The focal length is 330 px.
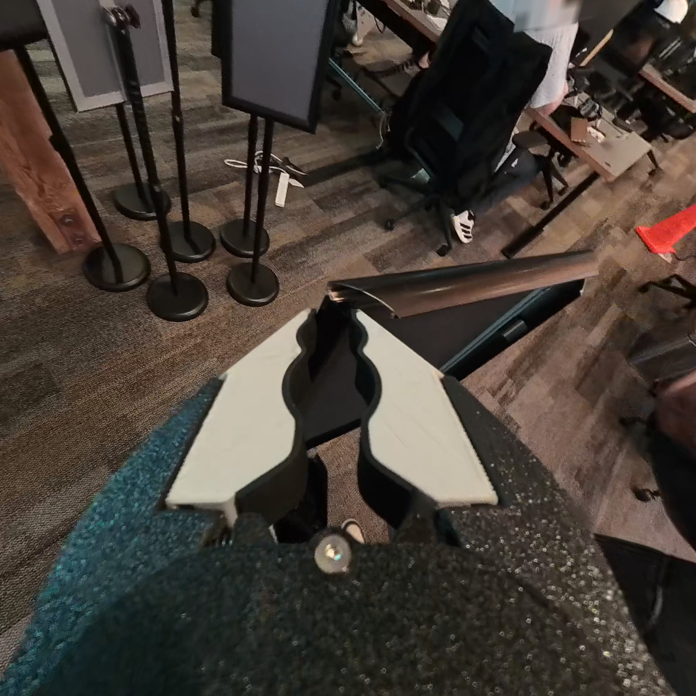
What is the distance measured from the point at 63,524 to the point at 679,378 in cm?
307.7

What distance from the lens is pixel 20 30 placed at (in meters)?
0.657

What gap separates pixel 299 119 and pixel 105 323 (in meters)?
1.071

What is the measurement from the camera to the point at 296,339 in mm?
112

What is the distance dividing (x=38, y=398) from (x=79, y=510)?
0.416 metres

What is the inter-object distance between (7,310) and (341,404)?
1578 mm

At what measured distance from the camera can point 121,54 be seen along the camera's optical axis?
636mm

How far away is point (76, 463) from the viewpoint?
1054mm

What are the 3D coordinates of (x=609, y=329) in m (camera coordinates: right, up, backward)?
(1.782, 0.136, -2.285)

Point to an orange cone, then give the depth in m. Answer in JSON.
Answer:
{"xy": [680, 224], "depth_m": 2.825}

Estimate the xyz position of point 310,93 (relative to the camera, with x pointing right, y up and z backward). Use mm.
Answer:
(-94, 636, -798)

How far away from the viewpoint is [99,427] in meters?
1.117

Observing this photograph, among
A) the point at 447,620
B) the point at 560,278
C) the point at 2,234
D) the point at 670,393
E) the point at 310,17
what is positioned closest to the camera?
the point at 447,620

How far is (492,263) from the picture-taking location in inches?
7.39

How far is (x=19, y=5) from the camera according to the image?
0.638 metres

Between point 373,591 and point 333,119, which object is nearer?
point 373,591

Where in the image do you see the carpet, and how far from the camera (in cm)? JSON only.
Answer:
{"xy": [55, 375], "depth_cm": 113.8}

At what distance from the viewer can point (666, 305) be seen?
2644 mm

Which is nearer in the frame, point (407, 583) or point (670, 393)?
point (407, 583)
